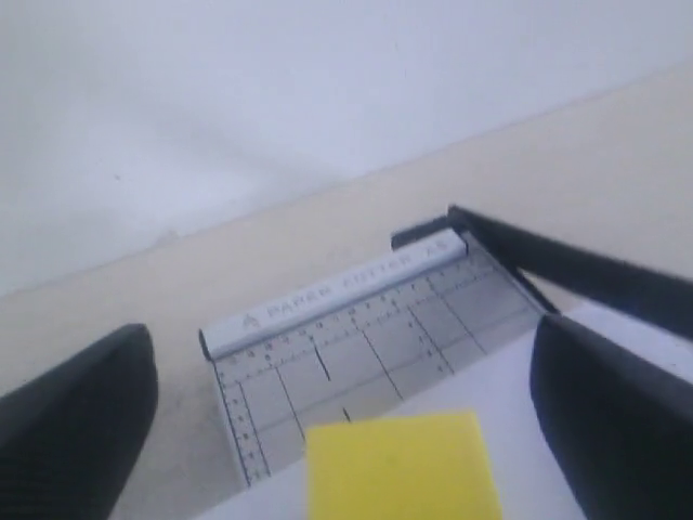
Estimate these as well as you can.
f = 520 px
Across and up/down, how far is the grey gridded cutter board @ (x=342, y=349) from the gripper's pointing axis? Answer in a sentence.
Aligning the claw with the grey gridded cutter board @ (x=342, y=349) in the gripper frame takes 0.2 in right and 3.3 in down.

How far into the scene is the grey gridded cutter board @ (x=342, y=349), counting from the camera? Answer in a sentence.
The grey gridded cutter board is at a depth of 11.0 in.

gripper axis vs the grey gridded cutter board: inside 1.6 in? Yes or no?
no

